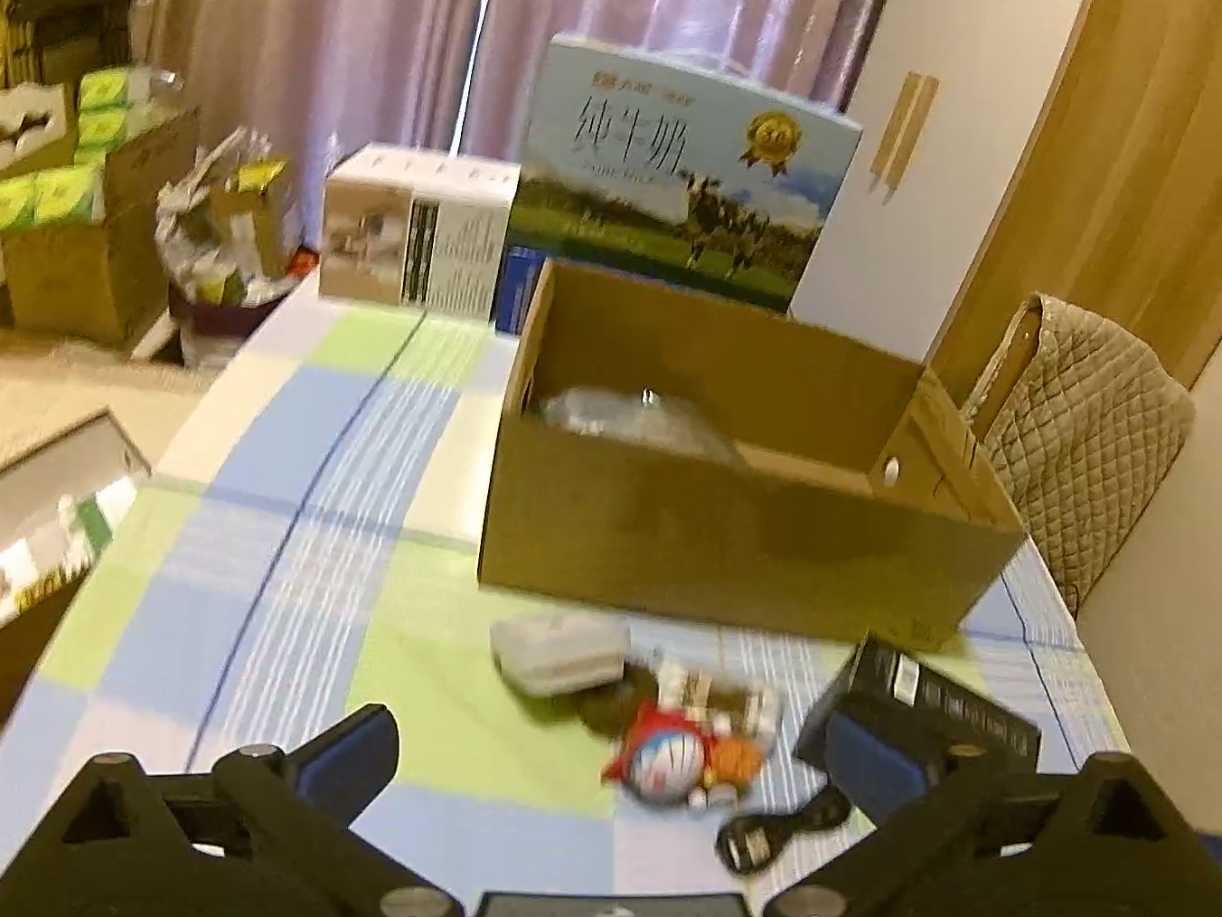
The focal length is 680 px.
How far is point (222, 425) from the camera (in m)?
0.452
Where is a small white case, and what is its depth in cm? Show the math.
Pixel: (575, 650)
Edges: (497, 662), (629, 645)
Apparent span = sqrt((629 - 497)^2 + (662 - 645)^2) = 133 px
Real span ≈ 6.9 cm
Depth = focal length * real span / apparent span = 680 * 6.9 / 133 = 35.3 cm
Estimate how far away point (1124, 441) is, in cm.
80.9
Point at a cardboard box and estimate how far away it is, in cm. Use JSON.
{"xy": [801, 540], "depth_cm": 38.0}
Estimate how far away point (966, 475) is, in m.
0.452
